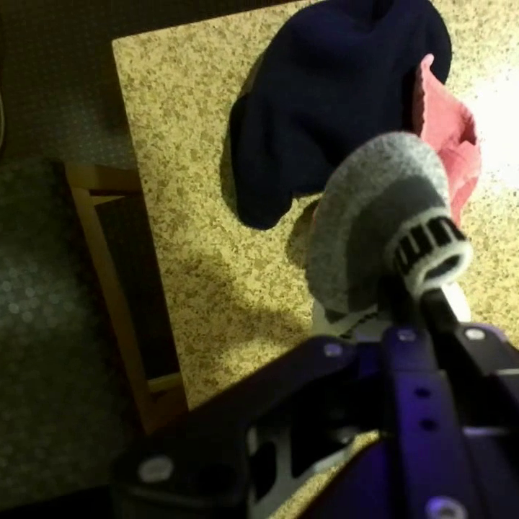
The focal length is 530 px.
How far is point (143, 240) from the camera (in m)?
1.35
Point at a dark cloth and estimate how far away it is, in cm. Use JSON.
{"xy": [329, 98], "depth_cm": 39.6}
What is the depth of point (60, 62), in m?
1.37
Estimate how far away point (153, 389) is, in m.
1.20
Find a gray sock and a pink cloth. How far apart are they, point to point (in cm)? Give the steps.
Gray sock: pixel (386, 231), depth ≈ 15.7 cm
Pink cloth: pixel (444, 120), depth ≈ 44.3 cm
Offset in the image plane ≈ 13.9 cm
Depth offset = 44.3 - 15.7 = 28.6 cm
Distance = √(offset in the image plane² + depth offset²) = √(13.9² + 28.6²) = 31.8 cm
